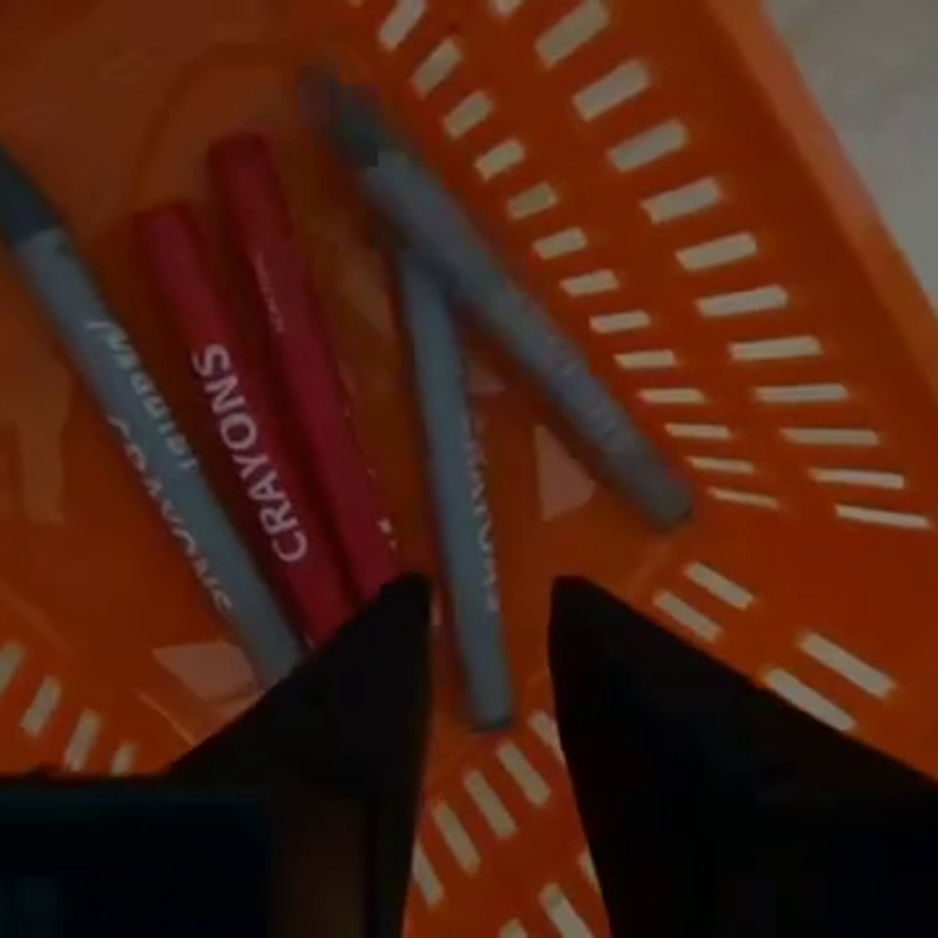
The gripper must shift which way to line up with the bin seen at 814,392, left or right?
Right for the bin seen at 814,392.
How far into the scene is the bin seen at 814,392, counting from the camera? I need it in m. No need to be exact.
The depth is 0.10 metres.
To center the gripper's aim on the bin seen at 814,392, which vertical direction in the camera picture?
Up, in the image.
